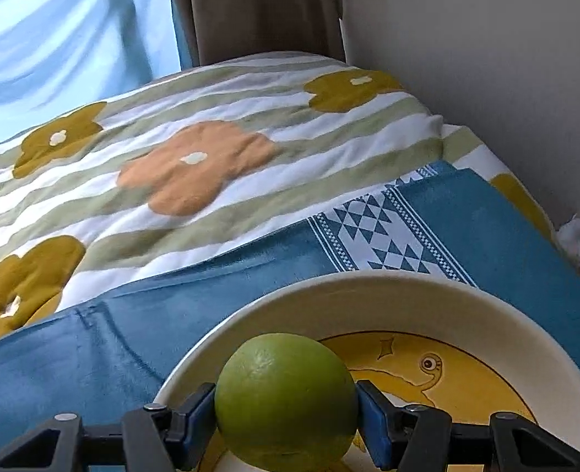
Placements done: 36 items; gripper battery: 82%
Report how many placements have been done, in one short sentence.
36 items have been placed.
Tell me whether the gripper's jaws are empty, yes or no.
No, they're not empty.
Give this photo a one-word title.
Fruit
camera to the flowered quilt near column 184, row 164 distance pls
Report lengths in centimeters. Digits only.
72.7
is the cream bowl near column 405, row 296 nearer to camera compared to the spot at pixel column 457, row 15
yep
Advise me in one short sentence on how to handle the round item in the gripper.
Hold it gently but firmly so it doesn't bruise or roll away.
